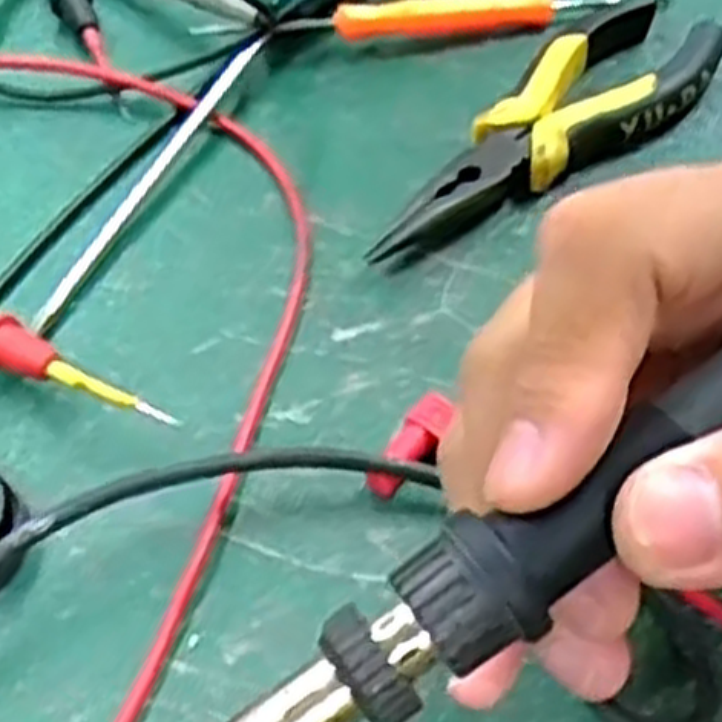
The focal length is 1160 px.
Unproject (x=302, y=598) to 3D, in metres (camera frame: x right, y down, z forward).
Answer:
(-0.014, 0.057, 0.278)

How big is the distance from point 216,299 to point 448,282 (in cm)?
6.8

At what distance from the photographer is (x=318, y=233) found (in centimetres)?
35.6

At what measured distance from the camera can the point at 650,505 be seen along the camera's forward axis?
0.17 m

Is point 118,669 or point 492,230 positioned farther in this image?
point 492,230

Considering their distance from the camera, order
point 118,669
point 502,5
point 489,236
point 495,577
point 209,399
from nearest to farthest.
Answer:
point 495,577, point 118,669, point 209,399, point 489,236, point 502,5

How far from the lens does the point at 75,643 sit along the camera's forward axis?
0.27m

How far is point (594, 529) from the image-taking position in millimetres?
177

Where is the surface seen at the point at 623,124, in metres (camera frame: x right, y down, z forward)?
(0.084, -0.075, 0.370)

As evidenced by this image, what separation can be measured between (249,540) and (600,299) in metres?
0.14

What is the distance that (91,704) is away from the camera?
0.857 feet

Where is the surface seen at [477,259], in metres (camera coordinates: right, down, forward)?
(0.035, -0.030, 0.347)

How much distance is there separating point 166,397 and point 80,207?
81 millimetres

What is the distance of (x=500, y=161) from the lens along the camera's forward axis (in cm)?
35.7

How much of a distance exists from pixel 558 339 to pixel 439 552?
0.04 meters

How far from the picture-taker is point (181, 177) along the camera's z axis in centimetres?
37.1

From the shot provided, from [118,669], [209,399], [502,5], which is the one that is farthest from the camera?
[502,5]

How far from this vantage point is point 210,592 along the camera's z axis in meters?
0.28

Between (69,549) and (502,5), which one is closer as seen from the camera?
(69,549)

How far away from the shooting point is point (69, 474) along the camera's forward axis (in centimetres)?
30.2

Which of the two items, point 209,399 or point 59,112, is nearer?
point 209,399

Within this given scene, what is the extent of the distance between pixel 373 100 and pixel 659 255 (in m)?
0.24
